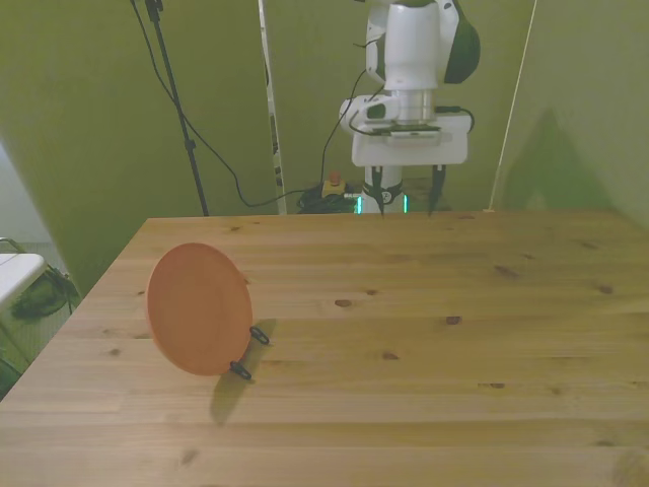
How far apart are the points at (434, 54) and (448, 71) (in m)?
0.097
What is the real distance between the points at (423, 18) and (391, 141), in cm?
18.9
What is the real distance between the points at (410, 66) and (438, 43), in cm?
5.5
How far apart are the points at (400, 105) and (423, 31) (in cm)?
10.8
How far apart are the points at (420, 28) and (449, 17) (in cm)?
18.1
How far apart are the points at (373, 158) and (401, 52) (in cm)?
17.5
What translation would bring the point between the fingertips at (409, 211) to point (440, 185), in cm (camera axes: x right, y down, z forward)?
4.9, -4.5, -3.8
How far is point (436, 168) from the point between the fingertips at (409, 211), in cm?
9.7
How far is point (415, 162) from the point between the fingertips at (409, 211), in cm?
10.1
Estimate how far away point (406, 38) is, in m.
0.596
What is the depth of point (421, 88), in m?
0.623
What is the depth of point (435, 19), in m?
0.591
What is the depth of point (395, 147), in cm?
68.9
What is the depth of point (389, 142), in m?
0.689
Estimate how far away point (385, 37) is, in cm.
67.5
